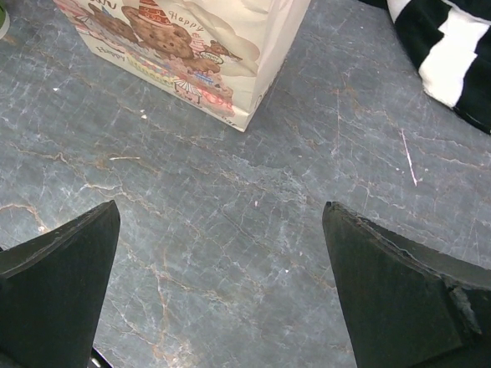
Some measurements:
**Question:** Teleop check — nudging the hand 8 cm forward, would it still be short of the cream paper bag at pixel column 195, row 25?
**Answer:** yes

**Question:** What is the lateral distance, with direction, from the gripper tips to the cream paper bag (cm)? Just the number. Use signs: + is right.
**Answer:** -1.8

